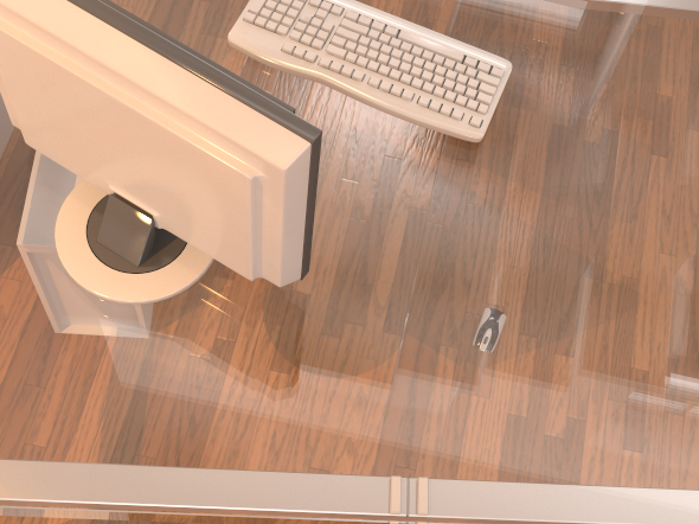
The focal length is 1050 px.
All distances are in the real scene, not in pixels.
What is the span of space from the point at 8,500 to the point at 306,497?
0.39 metres

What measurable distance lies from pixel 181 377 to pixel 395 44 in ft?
2.24

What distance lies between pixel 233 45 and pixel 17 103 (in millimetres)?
411

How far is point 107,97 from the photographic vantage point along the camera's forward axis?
1340 millimetres

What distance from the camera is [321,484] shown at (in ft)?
4.86

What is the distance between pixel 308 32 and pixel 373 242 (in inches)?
15.9

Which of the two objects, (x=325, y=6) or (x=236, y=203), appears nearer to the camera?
(x=236, y=203)

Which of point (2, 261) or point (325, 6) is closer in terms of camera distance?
point (2, 261)

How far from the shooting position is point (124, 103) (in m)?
1.33

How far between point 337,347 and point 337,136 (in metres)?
0.38

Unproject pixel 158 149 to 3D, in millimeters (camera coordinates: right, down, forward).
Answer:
(-245, -144, 1375)

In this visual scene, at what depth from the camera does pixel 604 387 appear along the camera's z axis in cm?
158

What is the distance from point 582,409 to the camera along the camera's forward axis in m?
1.56

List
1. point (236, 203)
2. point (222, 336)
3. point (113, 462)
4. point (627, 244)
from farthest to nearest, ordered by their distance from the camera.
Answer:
point (627, 244), point (222, 336), point (113, 462), point (236, 203)

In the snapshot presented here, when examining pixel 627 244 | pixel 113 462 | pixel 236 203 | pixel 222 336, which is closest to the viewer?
pixel 236 203

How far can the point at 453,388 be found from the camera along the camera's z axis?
61.3 inches

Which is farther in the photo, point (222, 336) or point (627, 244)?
point (627, 244)

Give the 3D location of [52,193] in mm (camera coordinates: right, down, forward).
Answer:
(-455, -105, 1655)

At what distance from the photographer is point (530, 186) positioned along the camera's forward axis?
1730 mm

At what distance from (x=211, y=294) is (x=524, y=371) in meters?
0.49

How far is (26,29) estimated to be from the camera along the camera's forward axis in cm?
135

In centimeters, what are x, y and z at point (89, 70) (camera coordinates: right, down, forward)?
(-32, -24, 134)

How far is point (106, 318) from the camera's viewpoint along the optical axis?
1569 mm
